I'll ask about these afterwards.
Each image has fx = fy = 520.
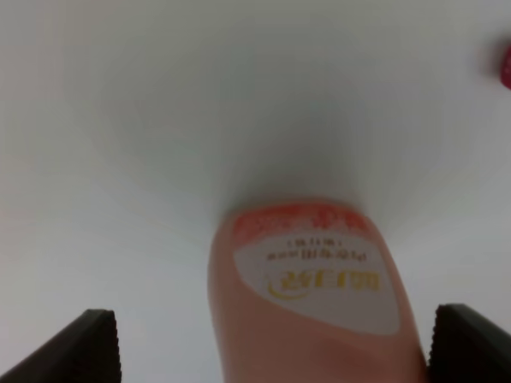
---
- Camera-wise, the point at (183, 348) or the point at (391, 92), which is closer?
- The point at (391, 92)
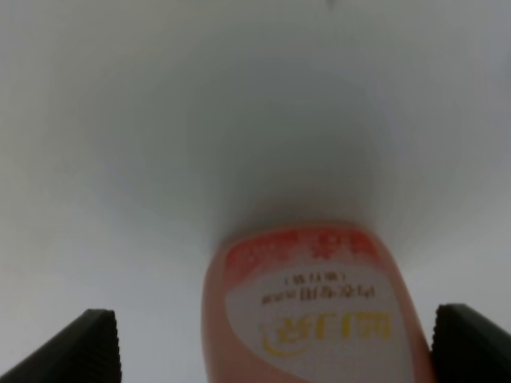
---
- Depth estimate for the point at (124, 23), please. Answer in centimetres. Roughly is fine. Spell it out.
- Twelve centimetres
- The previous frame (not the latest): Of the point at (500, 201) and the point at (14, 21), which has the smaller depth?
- The point at (14, 21)
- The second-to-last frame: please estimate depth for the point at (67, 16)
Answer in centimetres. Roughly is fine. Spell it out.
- Thirteen centimetres
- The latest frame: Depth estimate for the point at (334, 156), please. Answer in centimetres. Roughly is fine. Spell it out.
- Thirteen centimetres
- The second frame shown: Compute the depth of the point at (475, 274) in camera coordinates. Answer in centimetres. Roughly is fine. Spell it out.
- Fifteen centimetres
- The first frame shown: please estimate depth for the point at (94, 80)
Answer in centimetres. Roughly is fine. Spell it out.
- Fourteen centimetres
